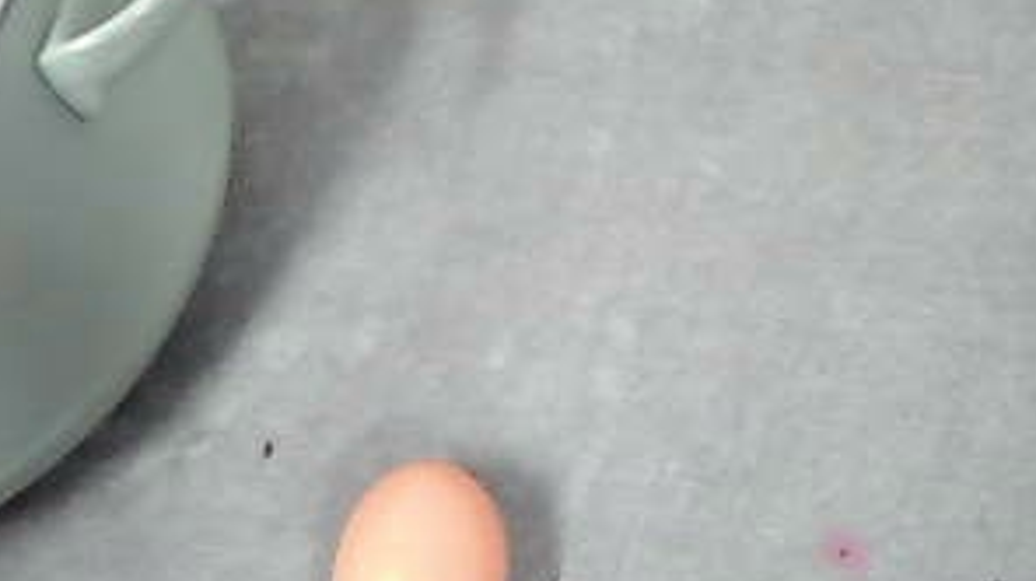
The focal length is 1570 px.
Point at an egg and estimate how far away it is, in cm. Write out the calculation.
Location: (425, 558)
Opposite edges: (334, 579), (505, 579)
Apparent span = 505 − 334 = 171 px
Real span ≈ 4.1 cm
Depth = focal length × real span ÷ apparent span = 1570 × 4.1 ÷ 171 = 37.6 cm
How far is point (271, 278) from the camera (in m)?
0.465
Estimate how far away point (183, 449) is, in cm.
44.7
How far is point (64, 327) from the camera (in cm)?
39.9
